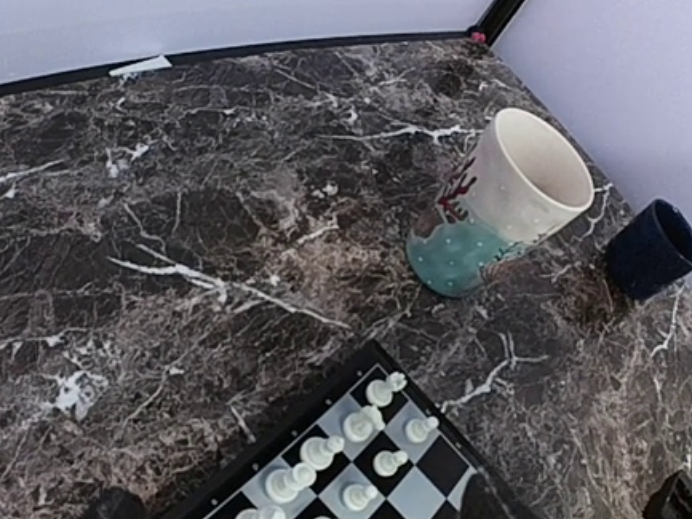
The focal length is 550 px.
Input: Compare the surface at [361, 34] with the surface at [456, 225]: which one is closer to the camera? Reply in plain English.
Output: Closer: the surface at [456, 225]
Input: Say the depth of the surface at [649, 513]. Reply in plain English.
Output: Around 10.8 inches.
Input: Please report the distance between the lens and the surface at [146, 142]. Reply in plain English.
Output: It's about 15.6 inches away.
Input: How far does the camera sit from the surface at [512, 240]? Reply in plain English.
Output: The depth is 14.7 inches.
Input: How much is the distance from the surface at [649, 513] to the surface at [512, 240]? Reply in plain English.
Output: Roughly 8.1 inches.
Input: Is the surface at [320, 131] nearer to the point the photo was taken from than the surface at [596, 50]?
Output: yes
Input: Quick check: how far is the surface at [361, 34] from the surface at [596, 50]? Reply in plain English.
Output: I get 14.6 inches.
